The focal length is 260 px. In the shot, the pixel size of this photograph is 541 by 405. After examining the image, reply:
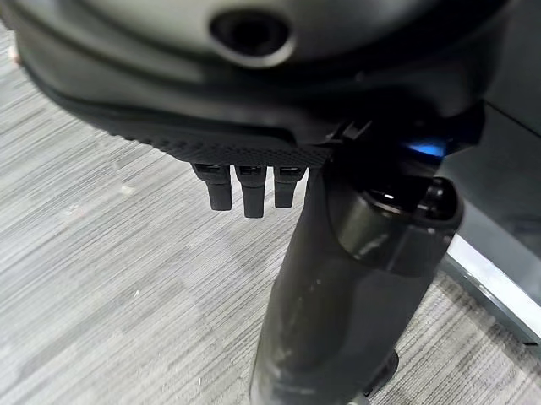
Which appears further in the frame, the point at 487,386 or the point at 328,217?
the point at 487,386

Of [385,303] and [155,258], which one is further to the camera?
[155,258]

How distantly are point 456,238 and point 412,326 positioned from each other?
0.193 meters

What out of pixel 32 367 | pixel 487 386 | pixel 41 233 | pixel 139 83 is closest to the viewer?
pixel 139 83

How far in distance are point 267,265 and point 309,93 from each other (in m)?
0.518

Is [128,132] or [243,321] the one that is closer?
[128,132]

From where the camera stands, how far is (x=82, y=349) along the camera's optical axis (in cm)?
50.0

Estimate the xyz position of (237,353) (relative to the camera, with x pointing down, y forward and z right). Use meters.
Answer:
(0.266, 0.481, -0.084)

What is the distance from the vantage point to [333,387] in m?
0.067

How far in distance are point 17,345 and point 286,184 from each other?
0.718 metres

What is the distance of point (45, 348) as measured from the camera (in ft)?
1.650

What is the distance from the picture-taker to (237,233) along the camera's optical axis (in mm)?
582

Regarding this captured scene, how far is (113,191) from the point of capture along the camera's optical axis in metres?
0.652

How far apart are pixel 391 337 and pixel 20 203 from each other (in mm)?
920

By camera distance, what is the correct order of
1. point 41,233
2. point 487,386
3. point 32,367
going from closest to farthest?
point 487,386 → point 32,367 → point 41,233

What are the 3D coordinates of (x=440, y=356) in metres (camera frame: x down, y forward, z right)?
(0.263, 0.465, 0.289)

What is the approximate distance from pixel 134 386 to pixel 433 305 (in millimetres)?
586

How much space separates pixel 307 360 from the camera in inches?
2.52

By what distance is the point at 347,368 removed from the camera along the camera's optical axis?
65mm

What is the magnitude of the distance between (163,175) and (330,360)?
0.693 metres

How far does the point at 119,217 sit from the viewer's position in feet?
2.029

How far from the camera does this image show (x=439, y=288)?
51.4 cm

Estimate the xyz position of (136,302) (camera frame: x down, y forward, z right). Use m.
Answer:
(0.187, 0.532, -0.303)
